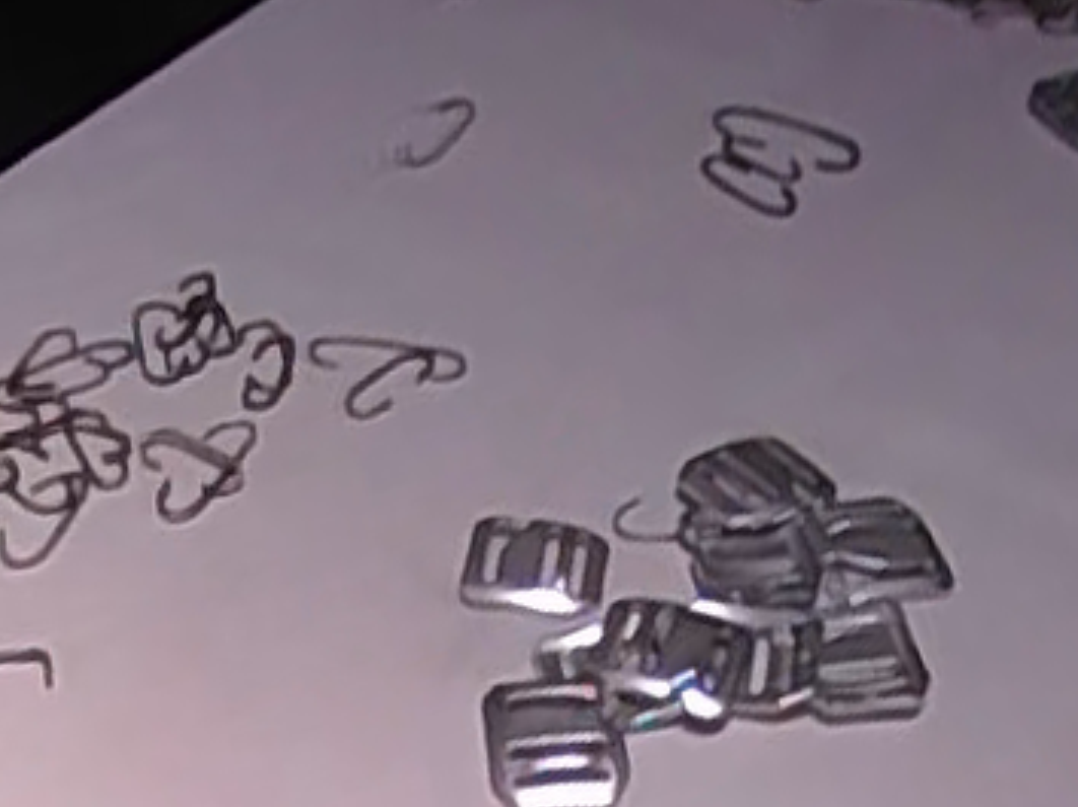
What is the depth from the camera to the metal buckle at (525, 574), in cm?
48.6
